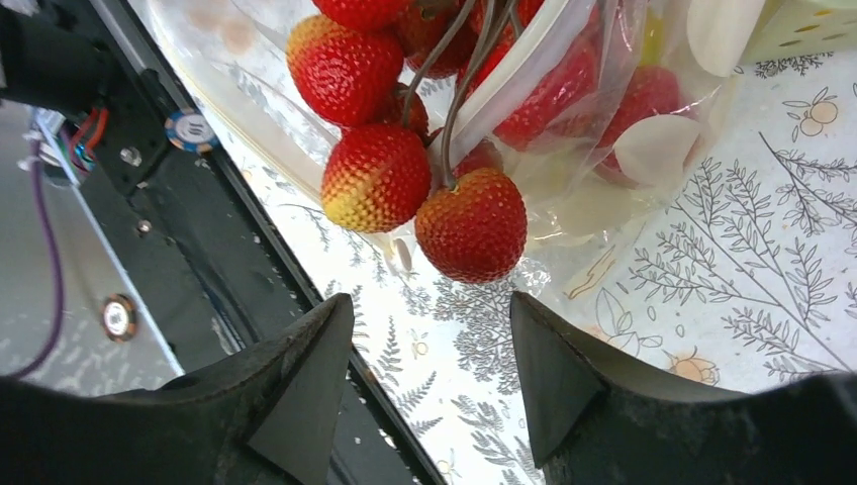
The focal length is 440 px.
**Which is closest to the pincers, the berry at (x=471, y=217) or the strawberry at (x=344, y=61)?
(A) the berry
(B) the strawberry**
A

